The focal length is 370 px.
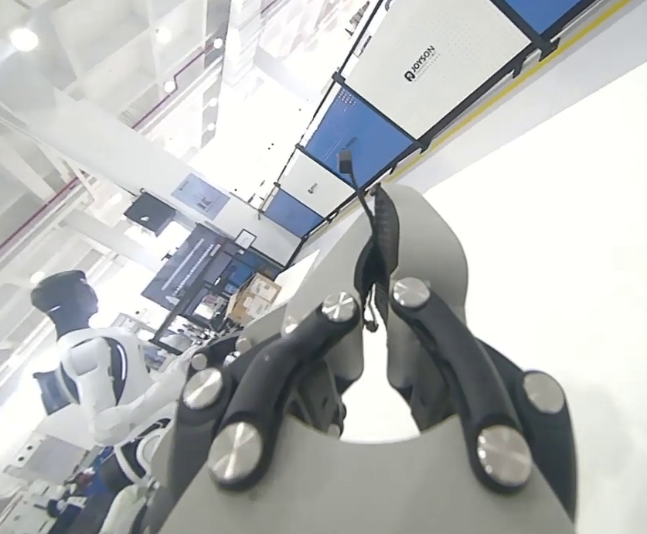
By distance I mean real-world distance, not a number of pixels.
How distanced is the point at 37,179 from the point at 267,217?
3.888m

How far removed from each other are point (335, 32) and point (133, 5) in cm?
336.5

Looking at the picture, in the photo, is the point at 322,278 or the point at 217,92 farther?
the point at 217,92

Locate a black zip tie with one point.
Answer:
(362, 197)

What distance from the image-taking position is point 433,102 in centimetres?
250.5

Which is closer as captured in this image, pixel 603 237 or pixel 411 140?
pixel 603 237

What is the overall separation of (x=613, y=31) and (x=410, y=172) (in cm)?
165.7

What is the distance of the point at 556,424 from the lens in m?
0.067

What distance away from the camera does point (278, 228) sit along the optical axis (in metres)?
5.209

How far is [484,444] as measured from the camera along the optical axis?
6.3 centimetres

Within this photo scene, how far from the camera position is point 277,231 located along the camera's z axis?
519.7cm

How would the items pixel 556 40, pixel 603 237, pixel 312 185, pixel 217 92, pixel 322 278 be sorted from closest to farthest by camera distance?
pixel 322 278, pixel 603 237, pixel 556 40, pixel 312 185, pixel 217 92

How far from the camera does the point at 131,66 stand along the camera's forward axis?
6114 millimetres

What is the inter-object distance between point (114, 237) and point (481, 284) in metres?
7.013

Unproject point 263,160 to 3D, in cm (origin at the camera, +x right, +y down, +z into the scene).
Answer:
(-98.8, -197.7, 636.3)

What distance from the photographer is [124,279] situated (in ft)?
21.035

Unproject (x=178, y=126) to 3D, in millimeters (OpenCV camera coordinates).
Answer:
(-2635, -2718, 6796)

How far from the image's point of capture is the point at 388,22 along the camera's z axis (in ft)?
7.096
